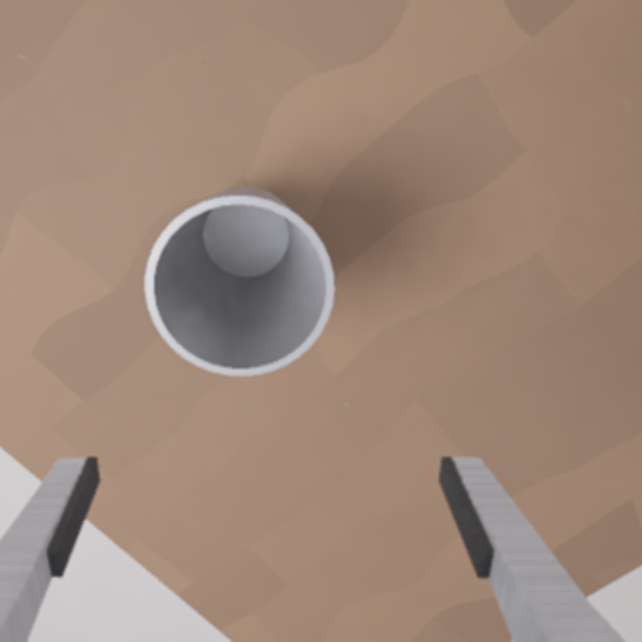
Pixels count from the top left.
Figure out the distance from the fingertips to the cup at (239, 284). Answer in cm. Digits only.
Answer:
21.6
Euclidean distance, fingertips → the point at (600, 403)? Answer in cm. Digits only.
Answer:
32.5
